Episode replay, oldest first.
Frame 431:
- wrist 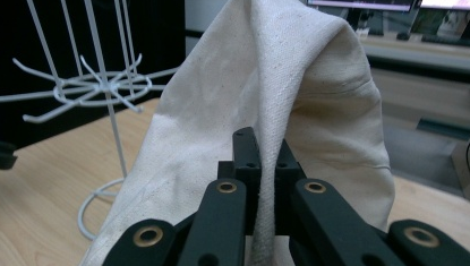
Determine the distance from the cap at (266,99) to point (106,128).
It comes to 0.593m.

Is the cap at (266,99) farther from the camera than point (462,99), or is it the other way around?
Point (462,99) sits farther back.

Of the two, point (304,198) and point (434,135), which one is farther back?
Point (434,135), it's more distant.

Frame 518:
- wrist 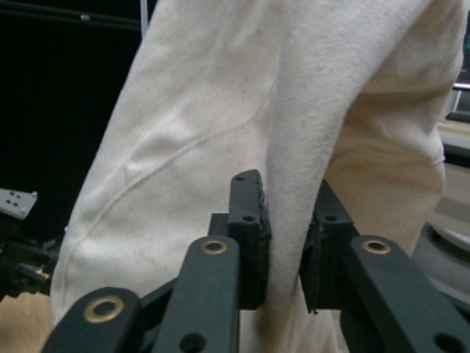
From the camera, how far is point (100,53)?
About 1.198m.

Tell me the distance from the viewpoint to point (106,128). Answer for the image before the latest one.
That's 0.591m.

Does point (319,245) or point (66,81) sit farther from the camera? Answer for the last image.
Point (66,81) sits farther back.

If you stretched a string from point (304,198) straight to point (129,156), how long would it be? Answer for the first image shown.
Straight line: 0.491m.

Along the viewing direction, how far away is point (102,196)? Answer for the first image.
Close to 0.400m.

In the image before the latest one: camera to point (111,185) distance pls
Roughly 0.422m from the viewpoint.

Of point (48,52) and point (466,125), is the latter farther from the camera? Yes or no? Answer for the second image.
Yes.

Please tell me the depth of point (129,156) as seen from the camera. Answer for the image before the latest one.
Approximately 0.497m.

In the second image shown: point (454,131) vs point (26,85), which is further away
Looks like point (454,131).

